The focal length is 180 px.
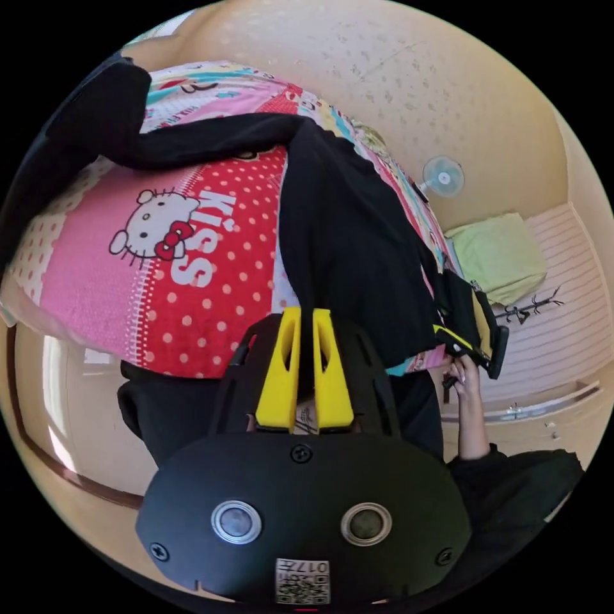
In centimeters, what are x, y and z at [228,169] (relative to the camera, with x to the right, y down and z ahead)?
(-10.7, -18.7, 17.4)

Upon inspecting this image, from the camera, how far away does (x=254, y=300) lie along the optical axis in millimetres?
160

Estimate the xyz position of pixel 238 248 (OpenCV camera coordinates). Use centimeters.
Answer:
(-6.8, -6.1, 15.6)

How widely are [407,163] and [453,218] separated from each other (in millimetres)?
1057

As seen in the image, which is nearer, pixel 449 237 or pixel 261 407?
pixel 261 407

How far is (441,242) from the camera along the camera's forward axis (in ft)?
3.337

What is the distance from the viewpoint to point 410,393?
480 mm

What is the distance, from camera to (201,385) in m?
0.142

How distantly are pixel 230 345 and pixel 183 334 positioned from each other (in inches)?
1.65

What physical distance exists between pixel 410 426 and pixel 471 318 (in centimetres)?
47.7

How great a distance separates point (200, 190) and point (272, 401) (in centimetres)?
21.2

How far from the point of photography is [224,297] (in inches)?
5.64

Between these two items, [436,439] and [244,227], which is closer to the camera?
[244,227]

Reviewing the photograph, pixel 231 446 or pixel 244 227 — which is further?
pixel 244 227

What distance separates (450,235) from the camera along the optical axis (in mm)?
1814

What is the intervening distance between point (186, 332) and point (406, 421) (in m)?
0.551

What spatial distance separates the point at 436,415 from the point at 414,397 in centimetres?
10.4

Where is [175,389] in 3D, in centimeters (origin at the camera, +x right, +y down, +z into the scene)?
(-12.3, 6.9, 12.8)

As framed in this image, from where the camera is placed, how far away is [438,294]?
0.505 m

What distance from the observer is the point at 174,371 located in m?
0.121

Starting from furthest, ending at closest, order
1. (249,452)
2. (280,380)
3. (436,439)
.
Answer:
(436,439) → (280,380) → (249,452)

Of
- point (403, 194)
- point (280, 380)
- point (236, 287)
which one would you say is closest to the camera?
point (280, 380)

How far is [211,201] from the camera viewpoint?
149 millimetres
